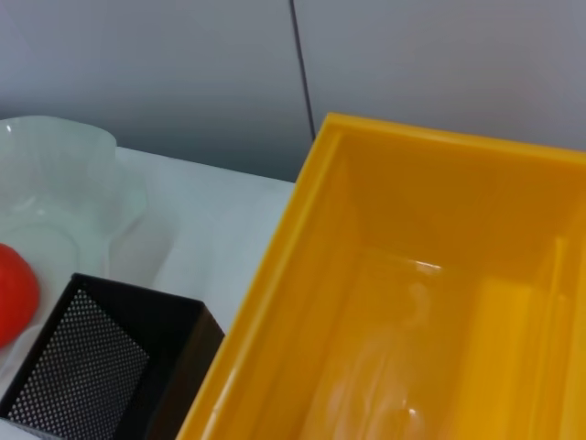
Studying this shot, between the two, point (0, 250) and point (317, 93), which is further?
point (317, 93)

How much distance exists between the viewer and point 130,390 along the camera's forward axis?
337mm

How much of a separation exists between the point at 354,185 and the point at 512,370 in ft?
0.46

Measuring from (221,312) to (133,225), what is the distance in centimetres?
10.6

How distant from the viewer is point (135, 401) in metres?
0.34

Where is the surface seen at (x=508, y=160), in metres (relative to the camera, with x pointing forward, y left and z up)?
(0.275, -0.103, 0.030)

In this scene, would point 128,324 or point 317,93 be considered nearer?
point 128,324

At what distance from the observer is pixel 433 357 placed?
333 millimetres

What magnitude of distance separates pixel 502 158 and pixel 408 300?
119 mm

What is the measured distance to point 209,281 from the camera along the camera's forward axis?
386mm

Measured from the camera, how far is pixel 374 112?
0.41m

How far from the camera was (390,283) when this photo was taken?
1.195 feet

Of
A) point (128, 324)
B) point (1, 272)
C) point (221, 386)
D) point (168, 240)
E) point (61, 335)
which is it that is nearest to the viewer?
point (221, 386)

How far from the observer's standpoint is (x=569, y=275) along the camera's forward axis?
0.864ft

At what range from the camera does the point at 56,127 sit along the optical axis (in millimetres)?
420

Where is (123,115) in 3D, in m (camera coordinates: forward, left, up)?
(0.477, 0.150, 0.091)

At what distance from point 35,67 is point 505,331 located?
408 mm

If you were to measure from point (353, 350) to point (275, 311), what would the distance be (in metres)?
0.11

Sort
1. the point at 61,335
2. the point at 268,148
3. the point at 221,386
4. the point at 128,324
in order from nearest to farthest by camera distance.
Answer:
the point at 221,386
the point at 61,335
the point at 128,324
the point at 268,148

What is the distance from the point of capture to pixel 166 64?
0.41 m

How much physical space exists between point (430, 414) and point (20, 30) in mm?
395

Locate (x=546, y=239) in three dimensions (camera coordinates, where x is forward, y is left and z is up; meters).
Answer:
(0.312, -0.138, -0.010)
